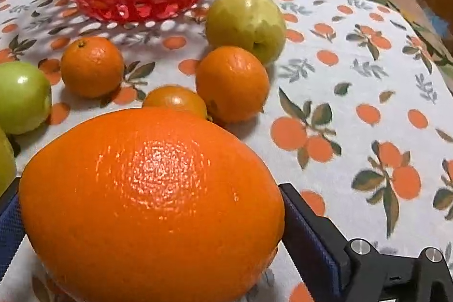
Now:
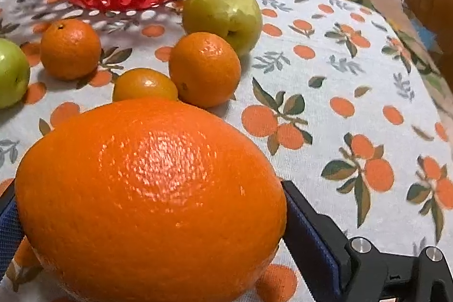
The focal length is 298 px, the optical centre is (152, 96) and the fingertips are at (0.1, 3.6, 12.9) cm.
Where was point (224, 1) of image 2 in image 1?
[248, 12]
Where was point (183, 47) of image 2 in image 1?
[211, 62]
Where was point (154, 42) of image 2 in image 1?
[176, 54]
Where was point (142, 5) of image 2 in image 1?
[161, 16]
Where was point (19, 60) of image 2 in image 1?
[39, 81]
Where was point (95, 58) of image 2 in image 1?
[118, 76]
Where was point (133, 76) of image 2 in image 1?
[161, 94]
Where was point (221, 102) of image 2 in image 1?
[251, 117]
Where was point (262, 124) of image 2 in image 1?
[291, 137]
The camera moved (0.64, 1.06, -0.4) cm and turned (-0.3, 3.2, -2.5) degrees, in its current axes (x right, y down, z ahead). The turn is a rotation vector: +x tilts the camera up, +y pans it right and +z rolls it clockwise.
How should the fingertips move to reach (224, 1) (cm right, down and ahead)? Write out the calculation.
Same point in image 1: (248, 12)
Lens distortion: small
With the camera's turn undone = (248, 12) rotated by (0.3, -3.2, 2.5) degrees = (234, 16)
Disparity in y = 16 - 1 = 15 px
Pixels from centre = 16 - 96 = -80 px
Depth = (focal length × move down - pixels from centre × move ahead) / disparity = (298 × 1.06 - (-80) × (-0.4)) / 15 = (315.88 - 32) / 15 = 283.88 / 15 = 18.9 cm
Right of the camera ≈ 4.8 cm
Down from the camera ≈ -6.4 cm
Offset = (right, down, depth) - fingertips = (4.8, -6.4, 18.9) - (0.1, 3.6, 12.9) = (4.7, -10.0, 6.0) cm
Between the fingers? no
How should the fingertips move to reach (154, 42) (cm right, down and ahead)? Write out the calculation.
Same point in image 1: (176, 54)
Lens distortion: too large to triangulate
Depth ≈ 25.1 cm
Right of the camera = (x - centre x) × depth / focal length = (154 - 152) × 25.1 / 298 = 0.2 cm
Down from the camera = (y - centre y) × depth / focal length = (42 - 96) × 25.1 / 298 = -4.5 cm
Offset = (right, down, depth) - fingertips = (0.2, -4.5, 25.1) - (0.1, 3.6, 12.9) = (0.1, -8.1, 12.2) cm
Between the fingers? no
